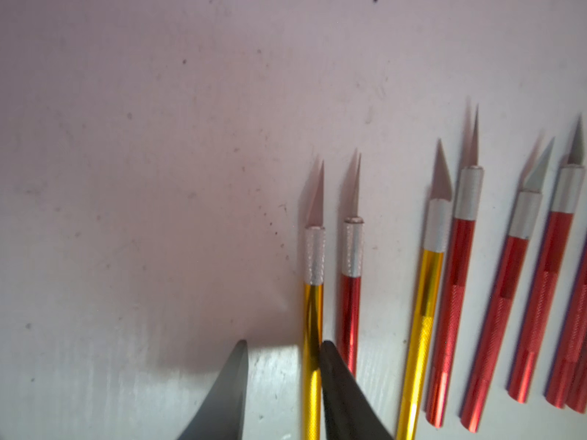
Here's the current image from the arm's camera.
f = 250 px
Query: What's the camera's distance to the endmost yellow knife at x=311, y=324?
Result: 10.0 centimeters from the camera.
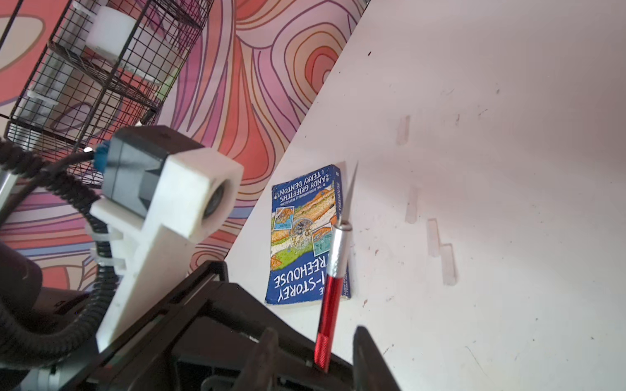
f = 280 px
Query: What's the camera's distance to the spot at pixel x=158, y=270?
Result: 12.9 centimeters from the camera.
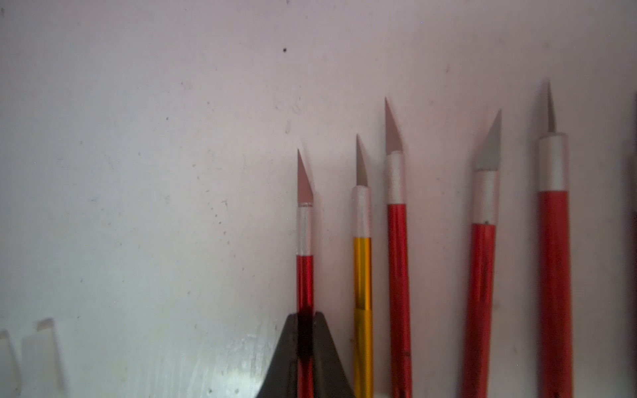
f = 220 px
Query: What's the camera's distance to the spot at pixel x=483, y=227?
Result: 8.9 centimeters from the camera.
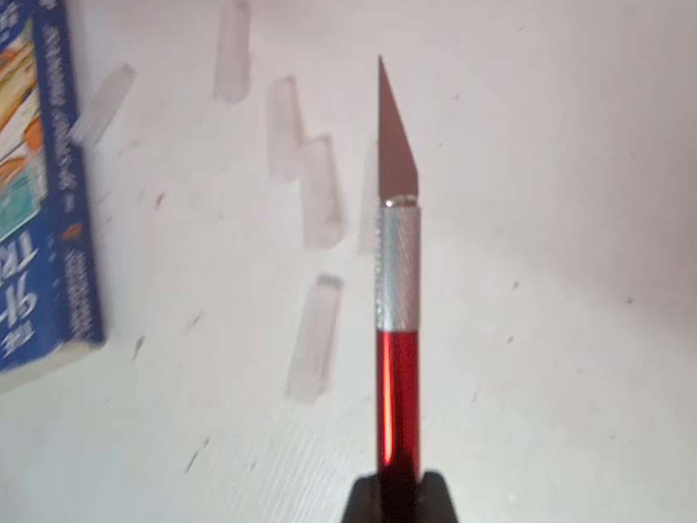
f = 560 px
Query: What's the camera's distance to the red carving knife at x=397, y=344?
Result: 9.8 centimeters from the camera.
